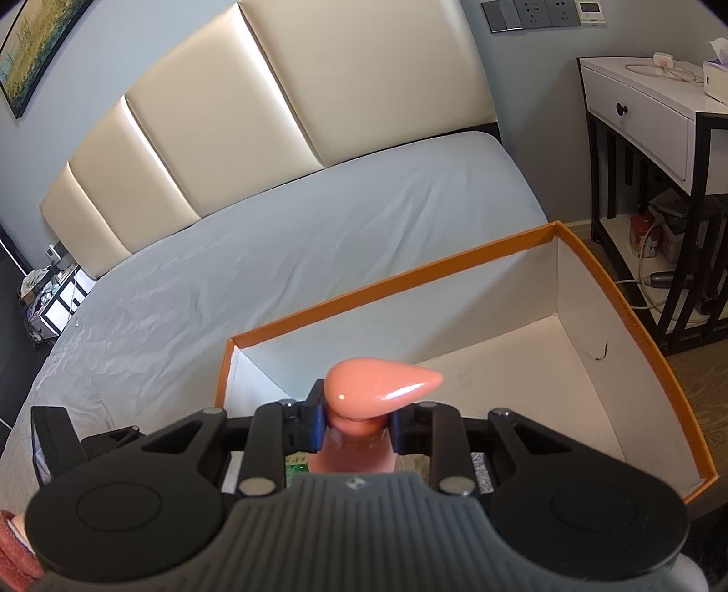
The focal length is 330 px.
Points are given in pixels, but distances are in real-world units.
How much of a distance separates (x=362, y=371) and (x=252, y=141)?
2.960 feet

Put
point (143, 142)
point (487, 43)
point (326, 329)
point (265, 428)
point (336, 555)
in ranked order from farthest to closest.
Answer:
point (143, 142), point (487, 43), point (326, 329), point (265, 428), point (336, 555)

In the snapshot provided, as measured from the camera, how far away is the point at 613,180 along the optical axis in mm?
762

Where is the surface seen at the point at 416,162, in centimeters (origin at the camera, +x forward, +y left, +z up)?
(67.7, -12.4, 30.2)

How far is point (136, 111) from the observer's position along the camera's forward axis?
0.752 m

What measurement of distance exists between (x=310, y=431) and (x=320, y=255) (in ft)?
1.616

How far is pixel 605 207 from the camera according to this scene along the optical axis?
2.765ft

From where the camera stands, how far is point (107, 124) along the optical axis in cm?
77.5

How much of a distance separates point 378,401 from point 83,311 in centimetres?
156.0

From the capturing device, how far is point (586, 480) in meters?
0.051

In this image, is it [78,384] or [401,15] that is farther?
[78,384]

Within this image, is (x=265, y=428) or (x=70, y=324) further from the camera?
(x=70, y=324)

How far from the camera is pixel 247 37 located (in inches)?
23.88

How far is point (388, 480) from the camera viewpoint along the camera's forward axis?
0.059m

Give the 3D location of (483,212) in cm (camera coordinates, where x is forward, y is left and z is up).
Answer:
(47.4, -18.8, 13.8)

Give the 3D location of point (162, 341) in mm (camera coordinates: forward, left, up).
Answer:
(606, 394, -75)

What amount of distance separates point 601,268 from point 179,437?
0.246 metres

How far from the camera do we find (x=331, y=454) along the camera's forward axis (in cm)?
11.0

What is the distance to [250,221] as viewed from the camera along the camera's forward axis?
32.60 inches

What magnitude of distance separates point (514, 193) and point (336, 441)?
51.0cm

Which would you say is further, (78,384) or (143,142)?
(143,142)

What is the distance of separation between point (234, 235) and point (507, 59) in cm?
83.1

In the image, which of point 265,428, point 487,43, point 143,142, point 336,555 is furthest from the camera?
point 143,142
